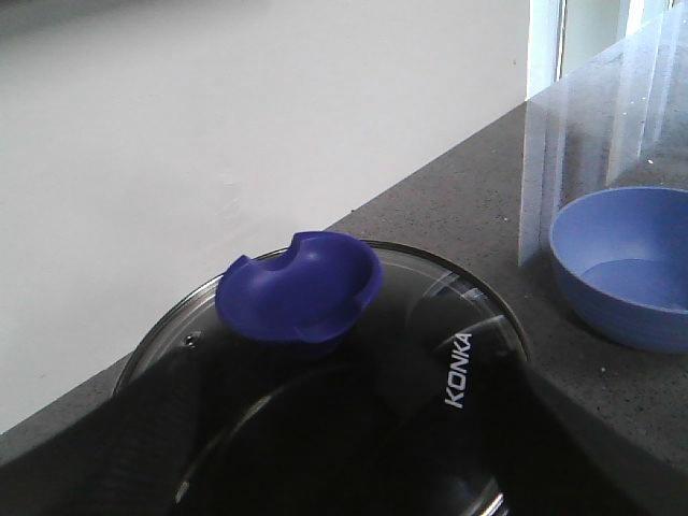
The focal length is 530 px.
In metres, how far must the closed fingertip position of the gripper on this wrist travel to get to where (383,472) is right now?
0.078

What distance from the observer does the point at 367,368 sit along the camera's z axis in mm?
207

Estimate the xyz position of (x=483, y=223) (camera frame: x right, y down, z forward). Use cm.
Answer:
(14.4, -1.4, 55.0)

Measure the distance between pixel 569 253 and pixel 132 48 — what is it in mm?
363

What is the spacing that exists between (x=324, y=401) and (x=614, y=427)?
0.775 ft

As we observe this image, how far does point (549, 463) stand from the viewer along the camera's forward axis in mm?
84

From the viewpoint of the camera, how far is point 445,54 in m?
0.619

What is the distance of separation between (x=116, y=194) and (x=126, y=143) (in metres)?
0.039

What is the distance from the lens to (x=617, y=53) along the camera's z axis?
34.75 inches

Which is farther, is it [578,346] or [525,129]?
[525,129]

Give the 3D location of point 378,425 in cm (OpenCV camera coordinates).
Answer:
(1.2, 6.8, 19.0)

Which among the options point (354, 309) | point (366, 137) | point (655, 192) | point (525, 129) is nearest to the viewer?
point (354, 309)

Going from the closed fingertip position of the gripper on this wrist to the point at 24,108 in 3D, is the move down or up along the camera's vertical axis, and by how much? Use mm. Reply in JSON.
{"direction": "up", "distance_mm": 116}

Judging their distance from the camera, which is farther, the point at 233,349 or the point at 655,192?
the point at 655,192

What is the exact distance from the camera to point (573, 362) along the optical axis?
1.271 ft

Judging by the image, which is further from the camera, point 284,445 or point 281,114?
point 281,114

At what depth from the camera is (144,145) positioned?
40.8 centimetres

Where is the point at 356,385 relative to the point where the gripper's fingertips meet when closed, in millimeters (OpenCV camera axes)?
(5, 24, 87)

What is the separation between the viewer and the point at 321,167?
0.545 metres

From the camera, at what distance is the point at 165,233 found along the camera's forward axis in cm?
44.6

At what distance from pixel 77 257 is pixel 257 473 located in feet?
0.905

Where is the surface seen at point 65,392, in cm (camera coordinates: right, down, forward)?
(-22.7, 12.7, 43.4)

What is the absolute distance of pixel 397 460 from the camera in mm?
179

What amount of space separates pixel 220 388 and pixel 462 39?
0.540m

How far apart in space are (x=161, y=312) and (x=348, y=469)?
0.331m

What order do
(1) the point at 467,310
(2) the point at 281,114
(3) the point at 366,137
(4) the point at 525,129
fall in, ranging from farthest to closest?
(4) the point at 525,129 > (3) the point at 366,137 > (2) the point at 281,114 > (1) the point at 467,310

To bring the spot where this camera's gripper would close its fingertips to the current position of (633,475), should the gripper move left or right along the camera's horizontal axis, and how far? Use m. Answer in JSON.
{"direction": "right", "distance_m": 0.038}
